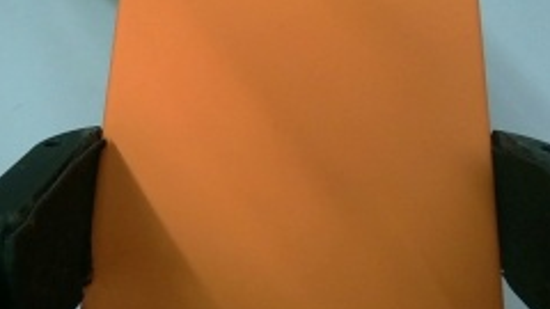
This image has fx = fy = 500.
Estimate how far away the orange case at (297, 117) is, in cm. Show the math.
Physical span ≈ 6.5 cm
Opposite edges: (107, 119), (487, 116)
Apparent span = sqrt((487 - 107)^2 + (119 - 116)^2) = 380 px
Depth = focal length * physical span / apparent span = 500 * 6.5 / 380 = 8.6 cm
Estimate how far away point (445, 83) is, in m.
0.085
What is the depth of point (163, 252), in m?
0.080
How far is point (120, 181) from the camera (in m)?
0.083
